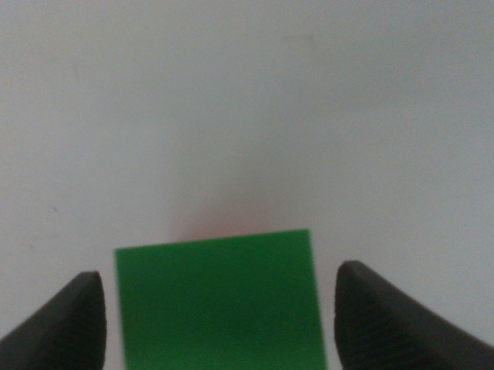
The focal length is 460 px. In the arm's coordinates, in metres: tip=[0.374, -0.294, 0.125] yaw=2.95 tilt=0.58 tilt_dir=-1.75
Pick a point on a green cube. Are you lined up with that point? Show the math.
Green cube: at (219, 301)
Spot straight below the gripper: (228, 298)
Gap right in the picture ≈ -0.002 m
Gap up in the picture ≈ 0.000 m
Picture right, in the arm's axes = (cos(yaw), sin(yaw)) = (cos(2.95), sin(2.95)) = (-0.982, 0.190)
Picture up, in the arm's axes = (-sin(yaw), cos(yaw)) = (-0.190, -0.982)
Move = gap right × picture right + gap up × picture up = -0.002 × (-0.982, 0.190) + 0.000 × (-0.190, -0.982) = (0.002, 0.000) m
New position = tip + move = (0.374, -0.294) + (0.002, 0.000) = (0.376, -0.294) m
Distance to move = √(0.002² + 0.000²) = 0.002 m
Lined up (within 0.02 m)? 0.002 < 0.02, so yes
